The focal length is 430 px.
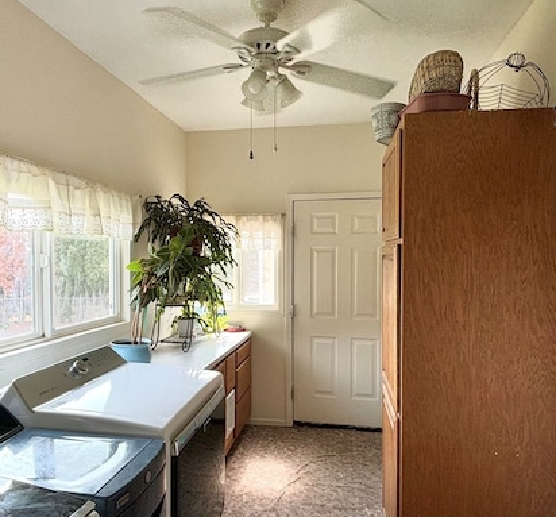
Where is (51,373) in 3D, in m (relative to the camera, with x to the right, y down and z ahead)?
(-0.87, 0.44, 1.61)

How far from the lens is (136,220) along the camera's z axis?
2.97 m

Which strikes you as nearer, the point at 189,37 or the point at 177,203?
the point at 189,37

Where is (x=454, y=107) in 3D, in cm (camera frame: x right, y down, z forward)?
(68, -59, 173)

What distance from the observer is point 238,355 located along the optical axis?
3235 mm

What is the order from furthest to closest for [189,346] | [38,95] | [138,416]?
[189,346] > [38,95] > [138,416]

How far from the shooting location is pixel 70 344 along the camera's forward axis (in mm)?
2213

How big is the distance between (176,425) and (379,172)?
2.83 meters

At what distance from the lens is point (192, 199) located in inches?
155

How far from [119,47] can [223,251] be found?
4.82 ft

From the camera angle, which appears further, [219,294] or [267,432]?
[267,432]

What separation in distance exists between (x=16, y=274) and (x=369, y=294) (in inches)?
103

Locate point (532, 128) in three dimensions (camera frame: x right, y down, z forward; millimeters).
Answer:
(938, -479, 1658)

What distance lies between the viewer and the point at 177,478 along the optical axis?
4.46ft

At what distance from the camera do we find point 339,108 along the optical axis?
131 inches

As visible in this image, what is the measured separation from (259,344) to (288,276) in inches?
26.1

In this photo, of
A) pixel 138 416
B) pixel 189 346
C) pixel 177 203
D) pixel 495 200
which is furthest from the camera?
pixel 177 203

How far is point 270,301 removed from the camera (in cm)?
384

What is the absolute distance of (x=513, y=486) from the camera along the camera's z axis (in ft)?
5.48

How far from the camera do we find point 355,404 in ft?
12.1

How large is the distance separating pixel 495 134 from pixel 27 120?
1.96m

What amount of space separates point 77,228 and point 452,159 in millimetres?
1803
